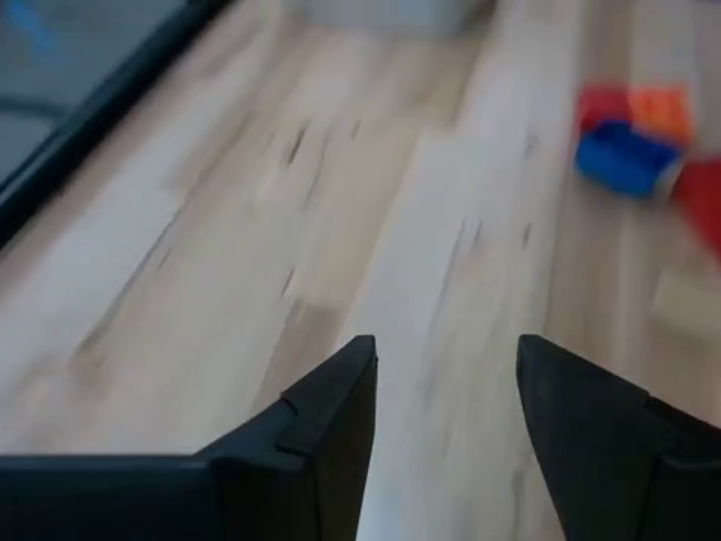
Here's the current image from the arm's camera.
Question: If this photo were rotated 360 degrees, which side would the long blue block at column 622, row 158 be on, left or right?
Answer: right

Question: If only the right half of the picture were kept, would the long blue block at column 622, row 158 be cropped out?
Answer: no

